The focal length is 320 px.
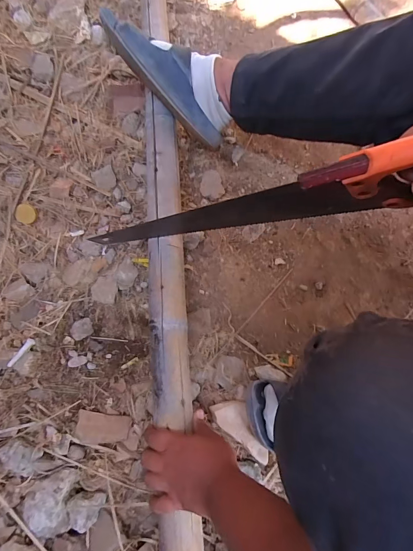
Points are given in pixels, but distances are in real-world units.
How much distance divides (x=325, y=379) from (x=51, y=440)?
0.523m

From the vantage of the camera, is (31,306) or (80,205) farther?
(80,205)

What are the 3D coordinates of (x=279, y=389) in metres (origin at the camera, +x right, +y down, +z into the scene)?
(0.120, 0.188, 0.527)

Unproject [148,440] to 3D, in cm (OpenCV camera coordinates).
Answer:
(-8.1, 23.0, 44.6)

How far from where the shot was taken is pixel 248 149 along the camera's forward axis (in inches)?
28.07

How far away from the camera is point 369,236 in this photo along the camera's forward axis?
657 mm

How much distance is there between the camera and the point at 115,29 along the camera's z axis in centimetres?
50.9

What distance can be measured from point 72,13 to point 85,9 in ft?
0.116

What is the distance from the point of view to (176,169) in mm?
589

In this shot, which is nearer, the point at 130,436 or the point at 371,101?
the point at 371,101

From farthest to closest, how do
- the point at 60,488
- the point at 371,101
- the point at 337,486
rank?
the point at 60,488, the point at 371,101, the point at 337,486

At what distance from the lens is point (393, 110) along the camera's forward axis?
387mm

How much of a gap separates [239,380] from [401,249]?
1.395ft

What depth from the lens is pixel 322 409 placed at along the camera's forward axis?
0.183 metres

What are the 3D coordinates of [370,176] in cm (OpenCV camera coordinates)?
(15.6, -9.4, 30.3)

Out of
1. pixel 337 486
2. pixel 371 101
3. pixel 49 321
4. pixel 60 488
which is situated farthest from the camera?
pixel 49 321

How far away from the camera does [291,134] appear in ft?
1.702

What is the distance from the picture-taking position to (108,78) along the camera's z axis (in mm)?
731

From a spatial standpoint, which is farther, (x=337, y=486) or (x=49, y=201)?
(x=49, y=201)

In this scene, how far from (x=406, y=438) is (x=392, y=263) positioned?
1.863 ft

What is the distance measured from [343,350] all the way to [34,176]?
2.243ft

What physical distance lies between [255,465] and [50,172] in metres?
0.695

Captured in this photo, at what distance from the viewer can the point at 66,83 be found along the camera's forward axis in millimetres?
736
